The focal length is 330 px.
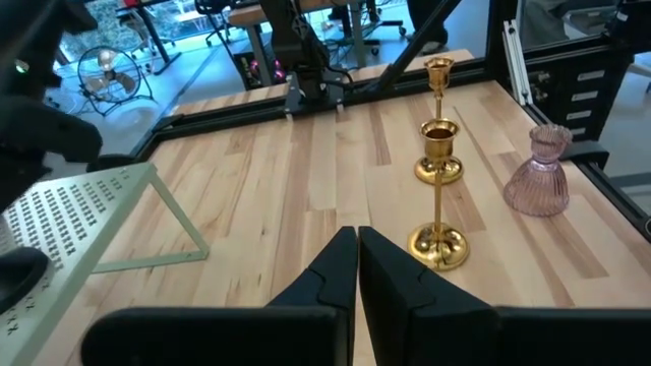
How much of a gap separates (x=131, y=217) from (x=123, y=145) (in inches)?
113.21

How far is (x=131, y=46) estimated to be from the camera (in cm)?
449.1

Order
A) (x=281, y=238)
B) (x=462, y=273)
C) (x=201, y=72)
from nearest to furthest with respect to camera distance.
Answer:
(x=462, y=273) < (x=281, y=238) < (x=201, y=72)

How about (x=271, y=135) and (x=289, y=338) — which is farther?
(x=271, y=135)

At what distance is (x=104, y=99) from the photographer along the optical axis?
3.880m

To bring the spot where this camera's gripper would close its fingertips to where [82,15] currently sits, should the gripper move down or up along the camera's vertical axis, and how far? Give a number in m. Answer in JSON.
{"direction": "up", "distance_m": 0.173}

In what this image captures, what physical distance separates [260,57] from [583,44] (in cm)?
168.3

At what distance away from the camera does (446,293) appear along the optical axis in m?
0.063

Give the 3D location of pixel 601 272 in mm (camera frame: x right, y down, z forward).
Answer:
(272, 86, 323)

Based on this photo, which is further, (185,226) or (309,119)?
(309,119)

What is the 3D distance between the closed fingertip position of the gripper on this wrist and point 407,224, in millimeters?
329

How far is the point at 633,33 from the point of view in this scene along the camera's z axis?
608 mm

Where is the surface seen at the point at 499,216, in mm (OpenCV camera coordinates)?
(212, 36, 403)

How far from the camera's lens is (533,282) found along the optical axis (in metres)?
0.331

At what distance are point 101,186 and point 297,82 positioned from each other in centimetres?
44.7

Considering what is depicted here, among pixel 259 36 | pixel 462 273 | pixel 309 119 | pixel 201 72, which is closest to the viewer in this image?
pixel 462 273

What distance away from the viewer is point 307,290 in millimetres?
64

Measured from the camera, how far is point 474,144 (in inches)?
20.41

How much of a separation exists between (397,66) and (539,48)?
30.4 cm

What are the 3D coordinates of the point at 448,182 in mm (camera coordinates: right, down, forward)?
(170, -6, 464)

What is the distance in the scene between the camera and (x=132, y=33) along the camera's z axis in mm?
4495

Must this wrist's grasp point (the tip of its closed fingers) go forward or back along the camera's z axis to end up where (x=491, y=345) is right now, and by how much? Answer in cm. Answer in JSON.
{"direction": "back", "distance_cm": 7.4}

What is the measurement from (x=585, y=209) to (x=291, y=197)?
0.382 meters

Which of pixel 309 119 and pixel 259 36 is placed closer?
pixel 309 119

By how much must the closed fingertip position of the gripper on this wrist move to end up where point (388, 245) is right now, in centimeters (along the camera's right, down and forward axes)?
(0.6, -0.3, -2.0)

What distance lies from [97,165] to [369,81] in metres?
0.587

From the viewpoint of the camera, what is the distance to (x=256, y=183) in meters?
0.561
